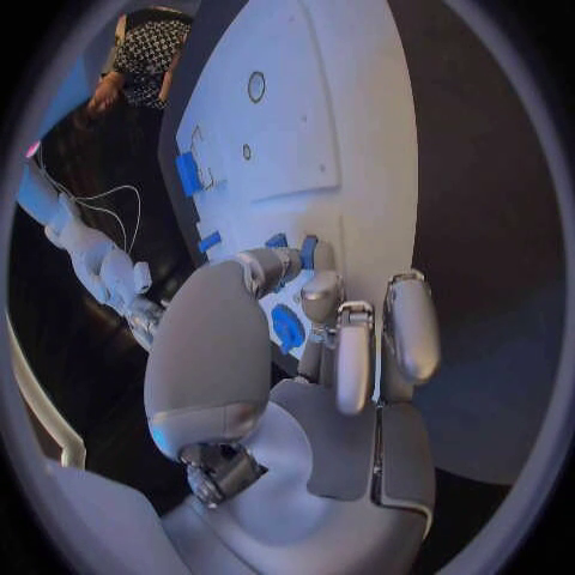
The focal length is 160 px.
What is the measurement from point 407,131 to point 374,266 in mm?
79

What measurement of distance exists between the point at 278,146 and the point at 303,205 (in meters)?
0.044

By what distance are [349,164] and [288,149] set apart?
48mm

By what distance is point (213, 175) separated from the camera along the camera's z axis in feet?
0.566

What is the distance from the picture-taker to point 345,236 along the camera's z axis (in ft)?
0.390

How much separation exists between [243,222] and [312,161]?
0.121m

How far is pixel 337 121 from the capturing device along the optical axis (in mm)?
82

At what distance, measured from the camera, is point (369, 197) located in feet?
0.310

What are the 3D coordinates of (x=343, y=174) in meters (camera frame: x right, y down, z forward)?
(0.037, -0.063, 0.098)

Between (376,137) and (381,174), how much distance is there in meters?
0.019

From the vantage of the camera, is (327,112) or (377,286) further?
(377,286)

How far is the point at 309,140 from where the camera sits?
3.74 inches

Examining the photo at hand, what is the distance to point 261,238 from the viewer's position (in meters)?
0.185

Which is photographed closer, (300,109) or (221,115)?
(300,109)

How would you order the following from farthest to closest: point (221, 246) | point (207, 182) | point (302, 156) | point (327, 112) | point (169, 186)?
point (169, 186) > point (221, 246) > point (207, 182) > point (302, 156) > point (327, 112)

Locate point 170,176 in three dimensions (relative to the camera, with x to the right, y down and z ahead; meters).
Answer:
(-0.356, -0.267, 0.366)

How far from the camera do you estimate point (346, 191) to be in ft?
0.336

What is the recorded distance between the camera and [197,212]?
0.317 metres

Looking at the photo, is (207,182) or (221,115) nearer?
(221,115)

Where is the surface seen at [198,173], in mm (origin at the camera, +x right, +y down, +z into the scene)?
(-147, -148, 213)

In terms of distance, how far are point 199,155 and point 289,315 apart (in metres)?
0.221

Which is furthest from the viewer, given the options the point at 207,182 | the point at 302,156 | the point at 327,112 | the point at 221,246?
the point at 221,246

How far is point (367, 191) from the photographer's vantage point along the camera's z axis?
0.306 ft
